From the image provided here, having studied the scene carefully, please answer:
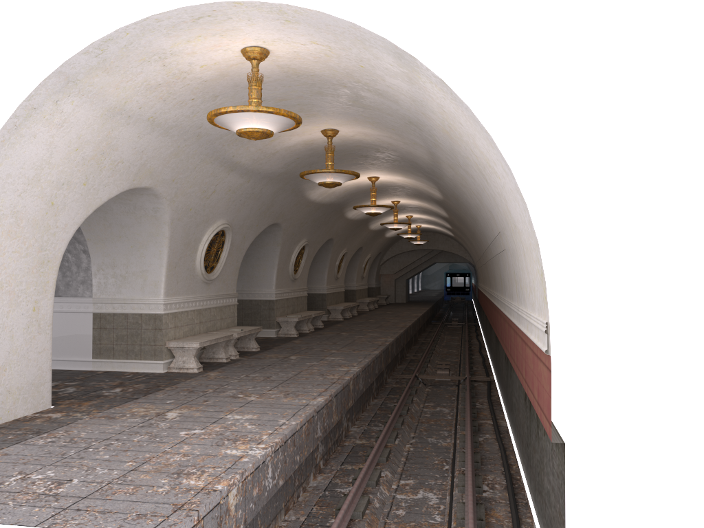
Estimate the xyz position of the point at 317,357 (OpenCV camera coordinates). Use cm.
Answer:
(-68, 183, 1200)

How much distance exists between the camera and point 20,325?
687cm

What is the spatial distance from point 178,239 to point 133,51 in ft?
15.2

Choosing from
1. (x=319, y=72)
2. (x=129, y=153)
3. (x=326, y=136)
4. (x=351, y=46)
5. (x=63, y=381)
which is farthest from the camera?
(x=326, y=136)

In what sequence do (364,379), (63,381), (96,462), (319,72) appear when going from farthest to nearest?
(364,379)
(63,381)
(319,72)
(96,462)

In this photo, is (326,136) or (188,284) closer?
(326,136)

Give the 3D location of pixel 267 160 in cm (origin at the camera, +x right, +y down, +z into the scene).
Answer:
(-151, -185, 1092)

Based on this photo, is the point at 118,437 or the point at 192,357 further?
the point at 192,357

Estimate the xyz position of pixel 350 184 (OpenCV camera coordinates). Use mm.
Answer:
(-26, -2015, 15471)

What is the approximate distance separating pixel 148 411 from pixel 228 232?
529 cm

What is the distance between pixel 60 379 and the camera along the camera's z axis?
9.42 metres

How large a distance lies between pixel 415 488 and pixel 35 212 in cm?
566

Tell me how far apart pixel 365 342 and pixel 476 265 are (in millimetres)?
14715

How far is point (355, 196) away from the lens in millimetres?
17395

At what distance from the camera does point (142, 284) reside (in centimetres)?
1017

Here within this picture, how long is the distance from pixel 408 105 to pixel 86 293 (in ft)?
21.5

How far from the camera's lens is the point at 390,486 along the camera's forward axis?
7913 mm

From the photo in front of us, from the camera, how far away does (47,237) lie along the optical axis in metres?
7.11

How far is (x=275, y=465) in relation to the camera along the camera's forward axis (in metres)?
5.82

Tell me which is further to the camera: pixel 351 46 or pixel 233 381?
pixel 233 381

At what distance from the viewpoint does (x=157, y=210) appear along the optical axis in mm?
9492

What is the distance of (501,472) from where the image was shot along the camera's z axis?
8129 mm

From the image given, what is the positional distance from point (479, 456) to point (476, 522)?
2.44 meters
